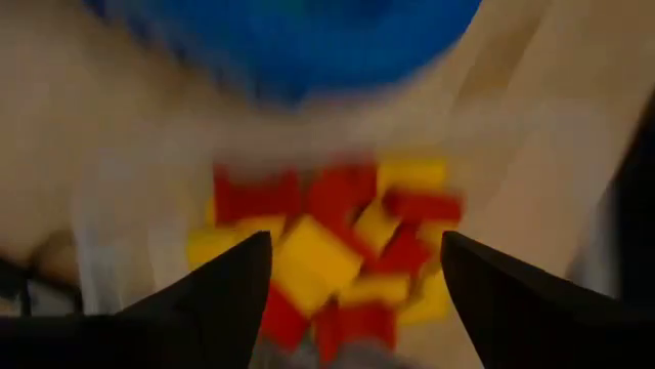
gripper move toward the yellow block near (385, 288) (inches): 1.4 to the right / 4.7 down / 5.4 forward
range to the red block near (417, 206) from gripper tips (inches): 6.6
